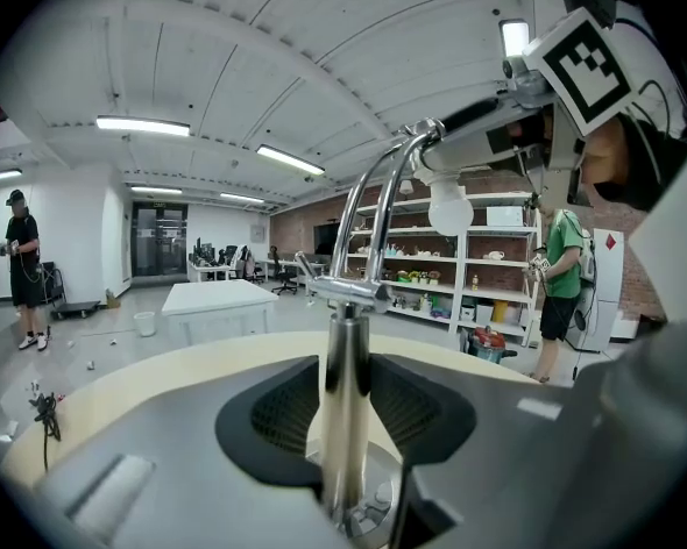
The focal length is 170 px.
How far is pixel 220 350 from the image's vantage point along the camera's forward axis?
1.315 ft

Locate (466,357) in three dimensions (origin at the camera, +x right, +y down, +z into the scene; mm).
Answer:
(332, 227, 393)

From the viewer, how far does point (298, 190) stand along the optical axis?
15.379ft

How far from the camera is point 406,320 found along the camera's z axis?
105.25 inches

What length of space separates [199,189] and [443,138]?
17.413ft

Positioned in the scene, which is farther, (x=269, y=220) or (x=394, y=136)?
(x=269, y=220)

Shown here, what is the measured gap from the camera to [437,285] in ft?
8.177

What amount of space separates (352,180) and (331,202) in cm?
76.9

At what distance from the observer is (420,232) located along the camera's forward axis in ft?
8.200

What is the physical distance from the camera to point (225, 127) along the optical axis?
5.884 ft

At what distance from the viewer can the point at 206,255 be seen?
264.9cm

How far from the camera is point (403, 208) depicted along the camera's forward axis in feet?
9.064

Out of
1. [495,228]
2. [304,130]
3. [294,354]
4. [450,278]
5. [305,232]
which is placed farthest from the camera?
[305,232]

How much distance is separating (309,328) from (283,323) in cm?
41.4

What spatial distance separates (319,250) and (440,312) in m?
3.052

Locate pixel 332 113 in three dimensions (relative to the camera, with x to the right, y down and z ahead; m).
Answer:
(-0.147, -2.102, 1.797)

